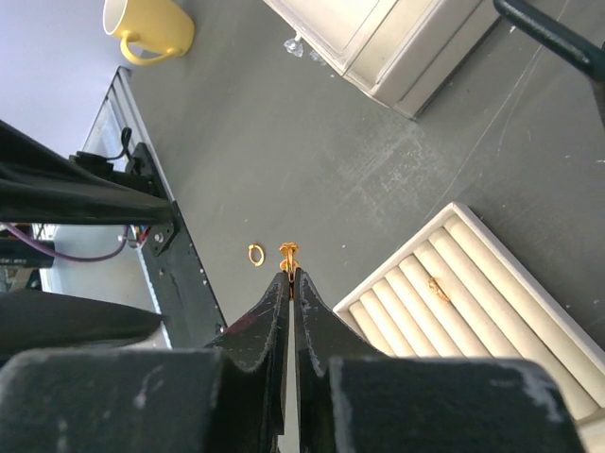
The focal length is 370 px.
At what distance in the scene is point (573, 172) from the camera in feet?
0.759

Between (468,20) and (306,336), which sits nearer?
(306,336)

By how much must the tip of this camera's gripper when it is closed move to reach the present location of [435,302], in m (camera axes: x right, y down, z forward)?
(0.100, 0.033, 0.120)

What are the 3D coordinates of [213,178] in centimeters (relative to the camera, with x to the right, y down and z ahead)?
(-11.8, -6.7, 48.8)

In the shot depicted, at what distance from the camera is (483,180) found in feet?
0.876

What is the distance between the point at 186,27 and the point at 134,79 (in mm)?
199

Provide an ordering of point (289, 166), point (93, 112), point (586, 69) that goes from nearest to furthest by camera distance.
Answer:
point (586, 69) → point (289, 166) → point (93, 112)

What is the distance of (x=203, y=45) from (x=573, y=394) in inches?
22.18

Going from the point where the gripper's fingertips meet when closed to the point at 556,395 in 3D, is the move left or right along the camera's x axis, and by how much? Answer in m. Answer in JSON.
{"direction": "right", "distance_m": 0.027}

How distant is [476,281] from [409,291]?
5.0 centimetres

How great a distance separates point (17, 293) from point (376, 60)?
223 millimetres

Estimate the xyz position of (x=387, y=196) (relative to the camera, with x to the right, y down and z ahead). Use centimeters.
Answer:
(7.3, -2.8, 31.8)

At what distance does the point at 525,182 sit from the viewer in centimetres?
24.9

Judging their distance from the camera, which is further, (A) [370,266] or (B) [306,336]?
(A) [370,266]

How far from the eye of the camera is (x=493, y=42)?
0.879ft

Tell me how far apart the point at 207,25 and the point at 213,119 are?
146 millimetres

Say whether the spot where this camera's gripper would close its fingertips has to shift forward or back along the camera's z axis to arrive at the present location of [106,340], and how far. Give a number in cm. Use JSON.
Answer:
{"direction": "back", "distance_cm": 3.6}

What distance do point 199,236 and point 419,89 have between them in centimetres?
33.7

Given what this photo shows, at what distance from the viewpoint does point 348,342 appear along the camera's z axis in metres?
0.080

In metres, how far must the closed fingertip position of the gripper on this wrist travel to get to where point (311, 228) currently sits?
0.223

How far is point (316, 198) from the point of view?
14.57 inches

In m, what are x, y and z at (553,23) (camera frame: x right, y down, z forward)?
(0.053, -0.043, 0.077)

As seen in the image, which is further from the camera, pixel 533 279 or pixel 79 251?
pixel 79 251

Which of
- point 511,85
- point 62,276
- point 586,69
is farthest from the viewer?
point 62,276

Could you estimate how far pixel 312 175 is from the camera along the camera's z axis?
375mm

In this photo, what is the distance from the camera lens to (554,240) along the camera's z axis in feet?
0.774

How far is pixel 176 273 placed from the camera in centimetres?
52.3
